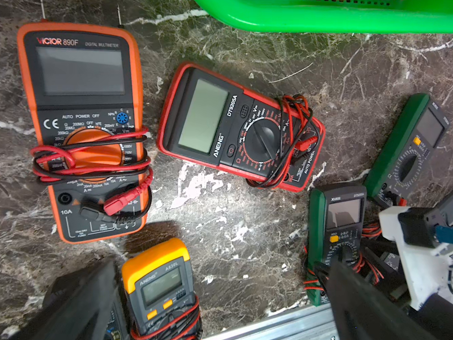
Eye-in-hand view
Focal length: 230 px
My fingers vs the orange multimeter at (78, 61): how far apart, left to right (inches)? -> Left: 4.1 in
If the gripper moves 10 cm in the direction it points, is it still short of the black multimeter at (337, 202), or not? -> Yes
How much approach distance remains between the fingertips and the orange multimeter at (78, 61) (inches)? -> 4.5 in
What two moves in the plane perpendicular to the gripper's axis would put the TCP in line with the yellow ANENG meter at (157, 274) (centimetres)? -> Left: 6.5 cm, then down: 12.5 cm
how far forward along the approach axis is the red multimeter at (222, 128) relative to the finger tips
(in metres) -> 0.148 m
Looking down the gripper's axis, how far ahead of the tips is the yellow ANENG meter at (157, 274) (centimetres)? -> 8.9 cm
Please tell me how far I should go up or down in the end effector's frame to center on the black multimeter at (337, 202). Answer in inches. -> Down: 4.7 in
